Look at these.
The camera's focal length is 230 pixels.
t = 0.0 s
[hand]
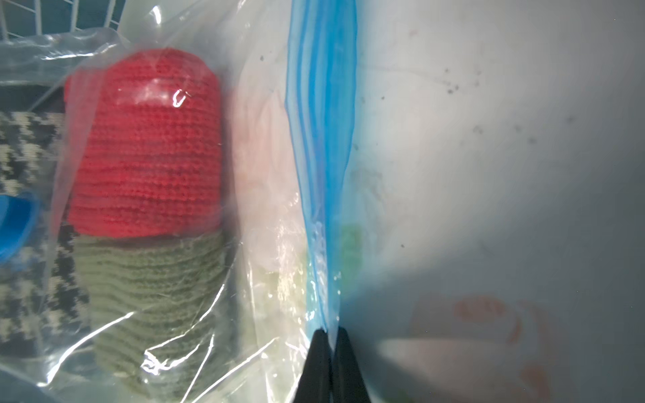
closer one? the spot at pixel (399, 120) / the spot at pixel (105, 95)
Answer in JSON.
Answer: {"value": "spot at pixel (399, 120)"}
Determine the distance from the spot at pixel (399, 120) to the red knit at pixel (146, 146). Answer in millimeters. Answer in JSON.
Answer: {"value_mm": 110}
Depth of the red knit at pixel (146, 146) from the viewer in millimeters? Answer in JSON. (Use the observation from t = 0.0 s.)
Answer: {"value_mm": 104}
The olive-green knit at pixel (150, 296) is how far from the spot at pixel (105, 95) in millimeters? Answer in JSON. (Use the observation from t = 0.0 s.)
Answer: {"value_mm": 94}
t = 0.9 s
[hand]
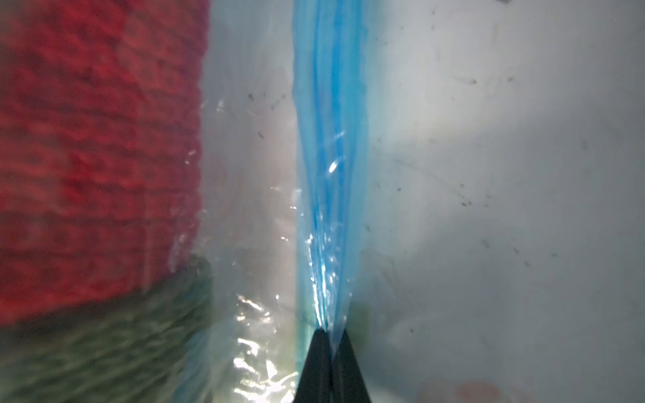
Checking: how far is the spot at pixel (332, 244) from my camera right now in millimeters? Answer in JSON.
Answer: {"value_mm": 94}
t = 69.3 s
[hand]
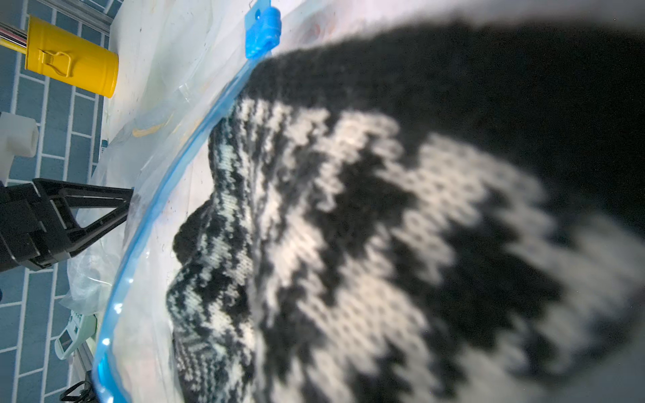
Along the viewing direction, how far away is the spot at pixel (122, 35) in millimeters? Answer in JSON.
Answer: {"value_mm": 460}
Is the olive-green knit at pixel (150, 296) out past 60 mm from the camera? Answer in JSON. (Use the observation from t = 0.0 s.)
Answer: {"value": true}
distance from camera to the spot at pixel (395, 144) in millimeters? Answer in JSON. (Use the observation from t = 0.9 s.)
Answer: {"value_mm": 85}
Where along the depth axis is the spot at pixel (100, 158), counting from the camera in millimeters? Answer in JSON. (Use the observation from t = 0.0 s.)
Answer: {"value_mm": 108}
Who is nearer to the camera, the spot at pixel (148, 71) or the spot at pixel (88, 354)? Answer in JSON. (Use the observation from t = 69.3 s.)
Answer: {"value": "spot at pixel (148, 71)"}
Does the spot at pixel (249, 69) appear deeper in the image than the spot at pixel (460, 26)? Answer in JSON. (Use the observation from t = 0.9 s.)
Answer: {"value": true}
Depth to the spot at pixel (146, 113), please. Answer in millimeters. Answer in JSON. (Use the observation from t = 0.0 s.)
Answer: {"value_mm": 105}
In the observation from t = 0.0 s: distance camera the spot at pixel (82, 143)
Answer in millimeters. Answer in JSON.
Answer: {"value_mm": 114}
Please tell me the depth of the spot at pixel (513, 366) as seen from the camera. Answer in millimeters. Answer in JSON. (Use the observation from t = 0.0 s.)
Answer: {"value_mm": 61}
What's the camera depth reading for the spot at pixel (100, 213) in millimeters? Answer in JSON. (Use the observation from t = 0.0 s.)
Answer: {"value_mm": 104}
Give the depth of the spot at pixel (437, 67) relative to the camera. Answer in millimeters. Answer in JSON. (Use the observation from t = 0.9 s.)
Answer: {"value_mm": 80}
